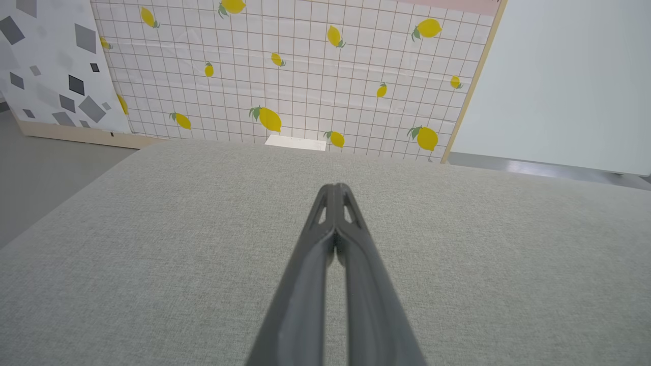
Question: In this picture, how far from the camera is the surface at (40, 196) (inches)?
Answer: ~30.4in

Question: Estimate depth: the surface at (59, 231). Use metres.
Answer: ~0.248m

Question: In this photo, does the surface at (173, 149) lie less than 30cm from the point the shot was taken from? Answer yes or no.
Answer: no

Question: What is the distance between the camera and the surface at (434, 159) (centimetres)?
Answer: ~93.8cm

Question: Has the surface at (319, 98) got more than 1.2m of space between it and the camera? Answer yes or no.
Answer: no

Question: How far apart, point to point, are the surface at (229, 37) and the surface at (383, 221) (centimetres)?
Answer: ~77.1cm

